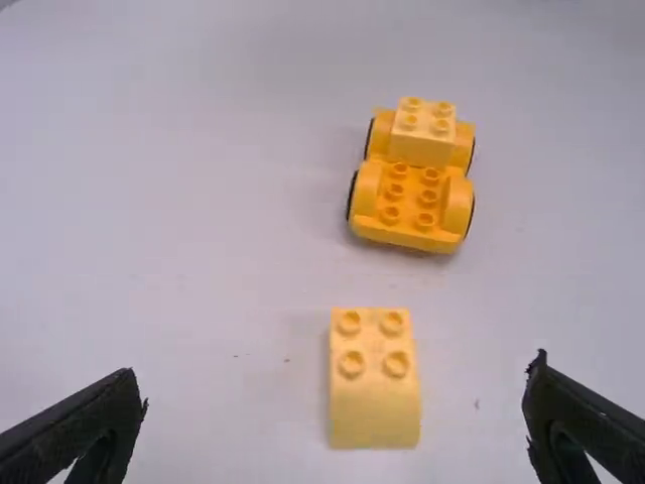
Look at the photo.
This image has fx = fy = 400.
Camera-to-paler block at (423, 136) range? [cm]
20.0cm.
What would the loose yellow block at (373, 378) measure tip to tip? [cm]
5.3cm.
need width of the wheeled yellow vehicle
[cm]
5.6cm.
narrower than 1.6cm, the loose yellow block at (373, 378)?
No.
